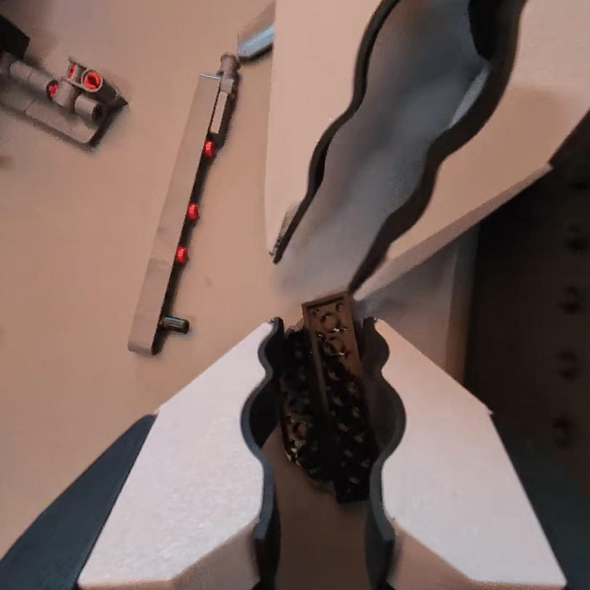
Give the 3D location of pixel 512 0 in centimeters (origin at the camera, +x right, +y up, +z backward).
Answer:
(4.6, 6.0, -10.1)

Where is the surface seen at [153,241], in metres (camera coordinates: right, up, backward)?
(-0.048, 0.016, -0.164)

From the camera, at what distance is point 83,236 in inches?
6.45

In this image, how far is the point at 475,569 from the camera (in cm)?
5.6

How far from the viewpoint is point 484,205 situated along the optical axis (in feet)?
0.380

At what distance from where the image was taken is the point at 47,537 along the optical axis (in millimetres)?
66

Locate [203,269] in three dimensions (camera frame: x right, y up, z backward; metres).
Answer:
(-0.031, 0.007, -0.162)

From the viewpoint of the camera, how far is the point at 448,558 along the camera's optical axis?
5.8 centimetres

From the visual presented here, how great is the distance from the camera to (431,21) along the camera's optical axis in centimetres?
19.4

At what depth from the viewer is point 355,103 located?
0.365ft

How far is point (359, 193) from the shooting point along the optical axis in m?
0.172

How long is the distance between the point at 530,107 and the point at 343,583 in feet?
0.467

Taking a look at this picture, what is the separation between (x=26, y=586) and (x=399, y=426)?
0.219ft

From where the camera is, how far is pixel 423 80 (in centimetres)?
18.6

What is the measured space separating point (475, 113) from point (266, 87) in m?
0.094
